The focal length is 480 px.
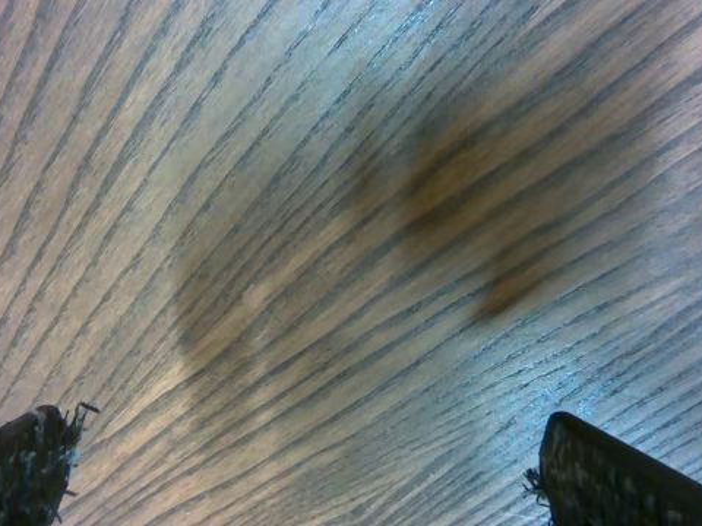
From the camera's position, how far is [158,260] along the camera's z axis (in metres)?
0.14

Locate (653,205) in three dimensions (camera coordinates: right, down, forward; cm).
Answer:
(6.7, -1.3, 11.1)

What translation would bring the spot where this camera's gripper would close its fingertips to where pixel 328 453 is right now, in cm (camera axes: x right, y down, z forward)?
(0.1, 2.5, 5.2)

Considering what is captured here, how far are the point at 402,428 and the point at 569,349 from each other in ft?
0.17

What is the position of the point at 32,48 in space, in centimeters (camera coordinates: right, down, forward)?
(-8.6, -5.8, 12.1)

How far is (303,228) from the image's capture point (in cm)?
12.5

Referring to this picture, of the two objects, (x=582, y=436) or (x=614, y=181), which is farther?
(x=614, y=181)

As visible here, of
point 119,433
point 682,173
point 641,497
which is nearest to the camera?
point 641,497

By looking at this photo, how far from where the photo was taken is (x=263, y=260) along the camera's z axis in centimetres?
13.0

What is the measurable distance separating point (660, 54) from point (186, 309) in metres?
0.13

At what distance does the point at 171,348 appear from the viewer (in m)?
0.14

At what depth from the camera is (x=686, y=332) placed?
11.9cm

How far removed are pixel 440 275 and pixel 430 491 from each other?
0.227 ft

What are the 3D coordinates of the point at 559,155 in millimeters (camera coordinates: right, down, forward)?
(47, -24, 111)

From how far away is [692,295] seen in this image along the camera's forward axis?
0.12m

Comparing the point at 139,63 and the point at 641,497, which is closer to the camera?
the point at 641,497

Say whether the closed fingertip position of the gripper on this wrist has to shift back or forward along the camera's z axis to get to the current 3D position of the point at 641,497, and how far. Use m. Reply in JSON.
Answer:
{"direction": "back", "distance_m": 0.023}

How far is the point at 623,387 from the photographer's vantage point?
126 mm

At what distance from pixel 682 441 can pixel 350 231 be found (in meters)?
0.10

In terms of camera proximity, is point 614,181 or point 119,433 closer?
point 614,181

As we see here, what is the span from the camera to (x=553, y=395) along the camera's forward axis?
12.9cm

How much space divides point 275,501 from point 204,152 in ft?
0.38

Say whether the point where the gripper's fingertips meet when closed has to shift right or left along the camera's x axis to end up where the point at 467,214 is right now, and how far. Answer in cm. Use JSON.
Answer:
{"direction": "right", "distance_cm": 3.6}

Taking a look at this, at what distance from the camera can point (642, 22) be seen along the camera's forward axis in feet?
0.33

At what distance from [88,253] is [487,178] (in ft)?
0.38

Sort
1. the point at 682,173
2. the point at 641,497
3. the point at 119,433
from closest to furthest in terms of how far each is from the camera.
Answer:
the point at 641,497, the point at 682,173, the point at 119,433

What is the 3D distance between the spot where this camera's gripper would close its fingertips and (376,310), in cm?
4.3
